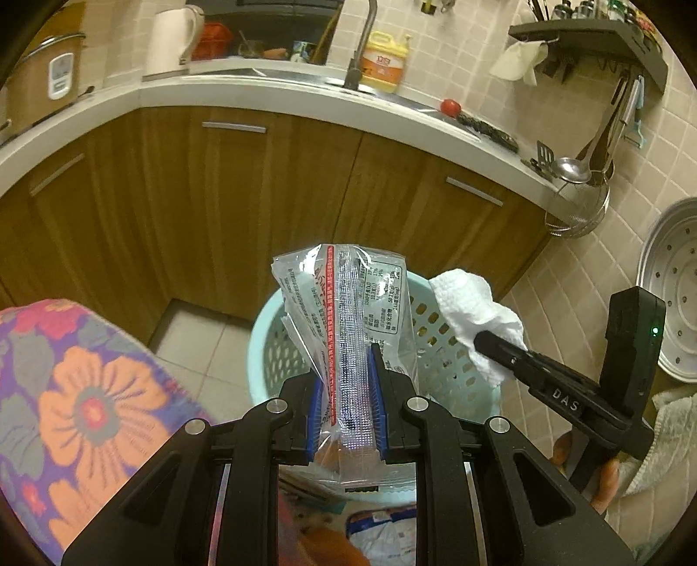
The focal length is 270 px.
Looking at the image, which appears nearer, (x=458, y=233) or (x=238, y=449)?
(x=238, y=449)

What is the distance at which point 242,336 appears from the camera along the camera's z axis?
3.107 feet

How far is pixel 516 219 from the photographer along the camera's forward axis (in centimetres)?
51.2

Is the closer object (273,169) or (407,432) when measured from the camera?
(407,432)

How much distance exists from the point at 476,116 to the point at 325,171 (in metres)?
0.621

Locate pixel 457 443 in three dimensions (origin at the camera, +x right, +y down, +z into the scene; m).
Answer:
(0.030, 0.043, 0.060)

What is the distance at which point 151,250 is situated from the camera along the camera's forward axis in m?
0.648

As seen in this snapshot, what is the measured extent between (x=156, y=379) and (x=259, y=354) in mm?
98

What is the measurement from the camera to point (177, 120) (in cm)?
40.2

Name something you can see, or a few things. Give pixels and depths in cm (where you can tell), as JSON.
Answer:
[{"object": "clear plastic wrapper", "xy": [348, 304]}, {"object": "light blue perforated basket", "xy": [440, 343], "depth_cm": 34.9}, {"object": "white counter", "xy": [261, 93], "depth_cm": 36.9}, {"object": "towel", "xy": [471, 304], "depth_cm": 19.8}, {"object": "metal steamer tray", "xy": [671, 291]}]

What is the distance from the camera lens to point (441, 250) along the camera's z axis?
60.5 cm

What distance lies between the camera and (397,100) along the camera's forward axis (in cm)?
68.5

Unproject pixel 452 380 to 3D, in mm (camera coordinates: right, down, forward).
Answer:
(140, 125, 327)

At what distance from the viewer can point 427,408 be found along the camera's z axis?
76 millimetres

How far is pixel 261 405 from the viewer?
0.077 m

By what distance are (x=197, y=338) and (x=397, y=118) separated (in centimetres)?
94.9

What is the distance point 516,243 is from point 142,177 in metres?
0.956

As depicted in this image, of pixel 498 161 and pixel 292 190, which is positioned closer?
pixel 498 161
